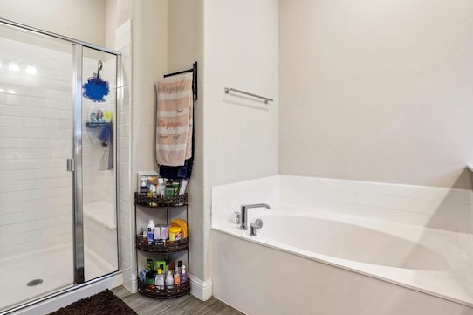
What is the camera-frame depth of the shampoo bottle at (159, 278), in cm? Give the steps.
Edge pixels: (159, 268), (159, 289)
Actual size across the view ≈ 15.3 cm
Apparent size = 289 - 268 = 21 px
Focal length ≈ 250 px
Distance = focal length * actual size / apparent size = 250 * 15.3 / 21 = 182.1 cm
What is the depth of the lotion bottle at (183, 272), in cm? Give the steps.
Edge pixels: (183, 264), (183, 282)
Actual size across the view ≈ 13.6 cm
Apparent size = 282 - 264 = 18 px
Distance = focal length * actual size / apparent size = 250 * 13.6 / 18 = 188.9 cm
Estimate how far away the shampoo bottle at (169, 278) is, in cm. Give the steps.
Edge pixels: (169, 269), (169, 288)
Actual size across the view ≈ 13.7 cm
Apparent size = 288 - 269 = 19 px
Distance = focal length * actual size / apparent size = 250 * 13.7 / 19 = 180.3 cm
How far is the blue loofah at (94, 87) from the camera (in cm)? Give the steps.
Edge pixels: (82, 88), (109, 88)
Actual size across the view ≈ 22.8 cm
Apparent size = 109 - 82 = 27 px
Distance = focal length * actual size / apparent size = 250 * 22.8 / 27 = 211.1 cm
